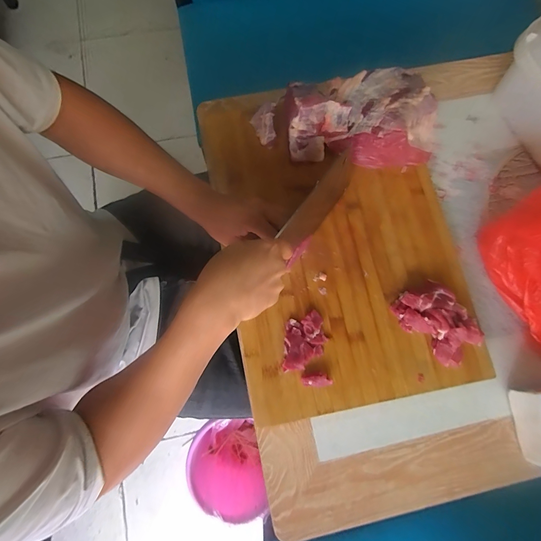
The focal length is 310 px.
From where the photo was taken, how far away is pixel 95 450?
0.271 m

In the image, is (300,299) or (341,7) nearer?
(300,299)

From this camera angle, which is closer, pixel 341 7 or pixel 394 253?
pixel 394 253

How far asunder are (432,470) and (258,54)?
143.5cm

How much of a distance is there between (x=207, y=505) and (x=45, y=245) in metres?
0.821

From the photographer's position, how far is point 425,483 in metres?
0.440

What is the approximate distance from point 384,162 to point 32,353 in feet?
1.637

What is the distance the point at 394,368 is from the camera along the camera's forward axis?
1.440 feet

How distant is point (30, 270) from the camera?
0.285 meters

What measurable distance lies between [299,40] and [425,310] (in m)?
1.264

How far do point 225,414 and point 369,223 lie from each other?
0.411m

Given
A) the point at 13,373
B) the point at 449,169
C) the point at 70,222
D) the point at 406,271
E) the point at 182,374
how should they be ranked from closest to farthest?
the point at 13,373 → the point at 182,374 → the point at 70,222 → the point at 406,271 → the point at 449,169

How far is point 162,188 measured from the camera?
43.0cm

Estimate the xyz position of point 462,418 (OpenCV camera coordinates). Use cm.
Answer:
(28.3, 21.7, 45.8)

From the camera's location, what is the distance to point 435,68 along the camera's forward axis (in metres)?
0.600

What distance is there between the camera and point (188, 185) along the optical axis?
43.1 centimetres

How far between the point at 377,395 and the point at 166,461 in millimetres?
968

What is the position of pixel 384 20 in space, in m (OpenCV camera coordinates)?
(0.431, -0.941, 1.174)

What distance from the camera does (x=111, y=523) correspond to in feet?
3.518

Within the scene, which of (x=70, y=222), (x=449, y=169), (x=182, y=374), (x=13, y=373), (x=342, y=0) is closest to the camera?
(x=13, y=373)

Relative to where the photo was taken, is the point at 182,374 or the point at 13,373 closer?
the point at 13,373

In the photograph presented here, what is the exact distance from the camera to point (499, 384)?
0.470m

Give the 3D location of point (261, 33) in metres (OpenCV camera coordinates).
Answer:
(-0.033, -0.918, 1.208)
